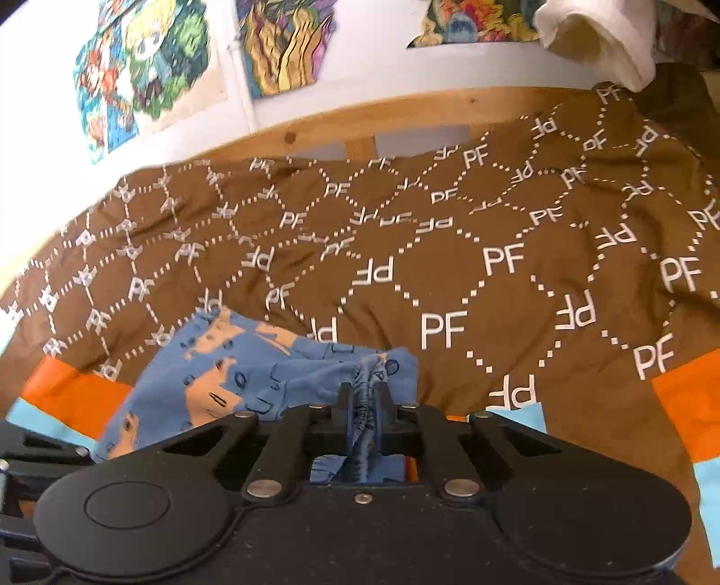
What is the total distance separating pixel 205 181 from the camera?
1.426 feet

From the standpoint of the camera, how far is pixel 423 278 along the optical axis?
0.252 metres

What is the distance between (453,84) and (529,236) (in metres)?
0.364

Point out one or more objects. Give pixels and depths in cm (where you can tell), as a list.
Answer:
- pants (233, 373)
- brown bedspread (450, 278): 24.5 cm

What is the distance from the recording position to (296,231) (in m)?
0.401

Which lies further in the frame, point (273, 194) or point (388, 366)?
point (273, 194)

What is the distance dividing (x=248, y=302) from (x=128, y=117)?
2.145 ft

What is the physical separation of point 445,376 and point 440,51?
1.655 feet

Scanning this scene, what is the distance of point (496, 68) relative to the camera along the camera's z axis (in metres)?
0.403

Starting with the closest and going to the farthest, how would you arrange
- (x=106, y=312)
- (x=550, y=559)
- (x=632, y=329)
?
1. (x=550, y=559)
2. (x=632, y=329)
3. (x=106, y=312)

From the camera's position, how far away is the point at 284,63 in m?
0.459

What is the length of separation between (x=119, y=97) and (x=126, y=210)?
43.2 centimetres

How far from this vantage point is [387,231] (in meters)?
0.313

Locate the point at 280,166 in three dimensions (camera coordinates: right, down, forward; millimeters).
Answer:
(-124, -218, 461)

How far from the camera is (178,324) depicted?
1.094 ft

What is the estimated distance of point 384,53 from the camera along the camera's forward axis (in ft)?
1.406

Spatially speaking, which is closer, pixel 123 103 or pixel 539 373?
pixel 539 373

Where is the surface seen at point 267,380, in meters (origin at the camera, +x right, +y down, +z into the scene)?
(-0.057, 0.042, 0.194)
